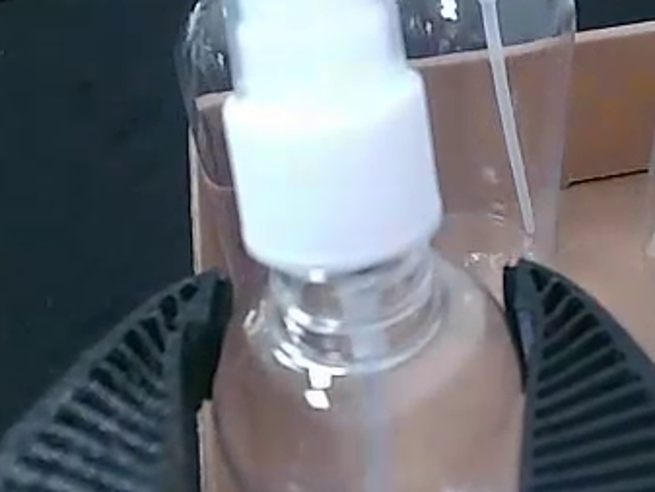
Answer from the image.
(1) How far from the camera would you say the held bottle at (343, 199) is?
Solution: 98 mm.
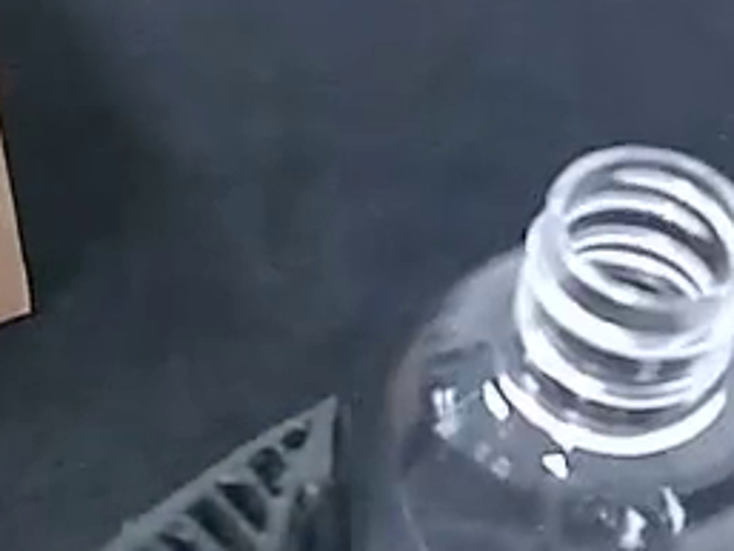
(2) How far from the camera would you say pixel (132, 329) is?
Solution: 221 mm.
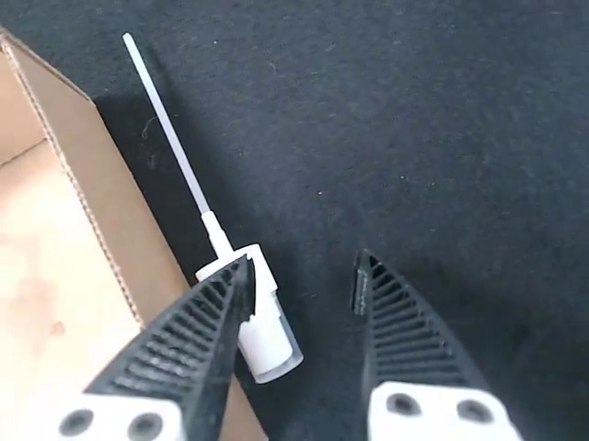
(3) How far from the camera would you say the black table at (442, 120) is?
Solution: 165 mm.
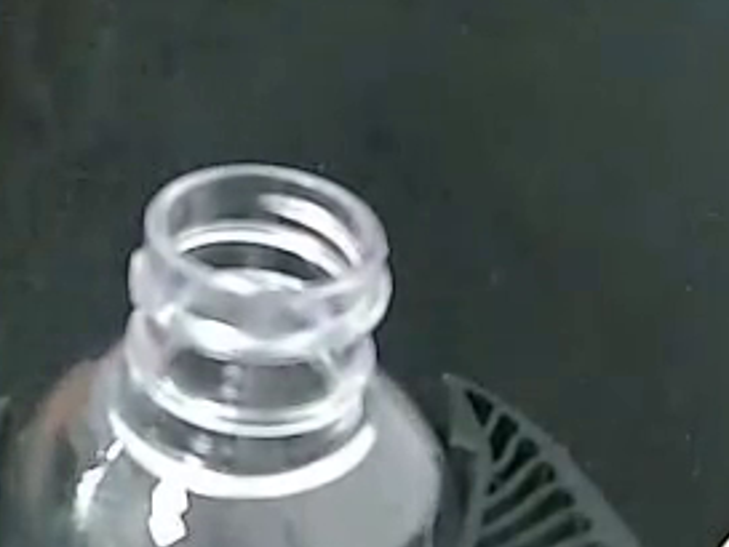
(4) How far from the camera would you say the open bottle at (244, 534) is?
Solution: 106 mm.
